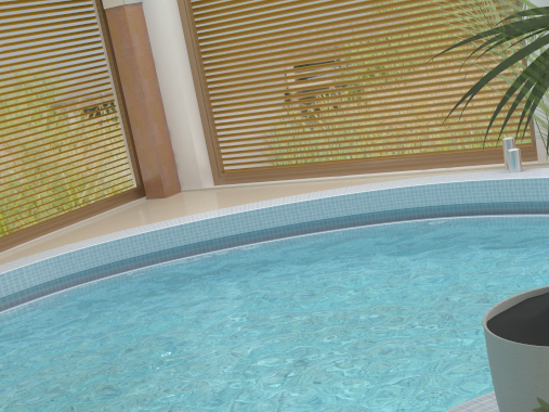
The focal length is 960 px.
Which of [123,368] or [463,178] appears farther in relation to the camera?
[463,178]

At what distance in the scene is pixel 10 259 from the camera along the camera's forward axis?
30.4ft

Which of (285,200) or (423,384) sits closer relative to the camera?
(423,384)

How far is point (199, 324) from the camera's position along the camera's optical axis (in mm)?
6903

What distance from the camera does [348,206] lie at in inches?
353

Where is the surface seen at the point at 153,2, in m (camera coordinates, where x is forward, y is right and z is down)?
(10.94, -1.36, -2.26)

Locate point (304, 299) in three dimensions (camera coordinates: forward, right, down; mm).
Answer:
(7033, 223, 689)

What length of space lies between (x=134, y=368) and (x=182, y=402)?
86 cm

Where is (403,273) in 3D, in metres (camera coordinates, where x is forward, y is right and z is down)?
(7.23, 0.97, 0.51)

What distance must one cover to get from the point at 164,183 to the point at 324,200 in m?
2.79

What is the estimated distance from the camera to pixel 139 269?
8985 mm

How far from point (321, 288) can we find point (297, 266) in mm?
828

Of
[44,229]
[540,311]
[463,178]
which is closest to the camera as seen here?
[540,311]

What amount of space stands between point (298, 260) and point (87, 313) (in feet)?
6.01

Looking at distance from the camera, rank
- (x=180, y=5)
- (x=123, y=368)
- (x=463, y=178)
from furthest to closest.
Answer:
(x=180, y=5) → (x=463, y=178) → (x=123, y=368)

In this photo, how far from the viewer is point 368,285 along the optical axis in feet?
23.3

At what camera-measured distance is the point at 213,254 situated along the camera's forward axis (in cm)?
905

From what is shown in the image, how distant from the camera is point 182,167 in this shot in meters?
11.3

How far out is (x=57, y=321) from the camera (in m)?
7.71

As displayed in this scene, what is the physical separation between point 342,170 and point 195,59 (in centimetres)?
219

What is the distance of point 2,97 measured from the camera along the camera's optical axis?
15.6m

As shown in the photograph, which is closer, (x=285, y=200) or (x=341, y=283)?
(x=341, y=283)

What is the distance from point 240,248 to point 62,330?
7.16ft
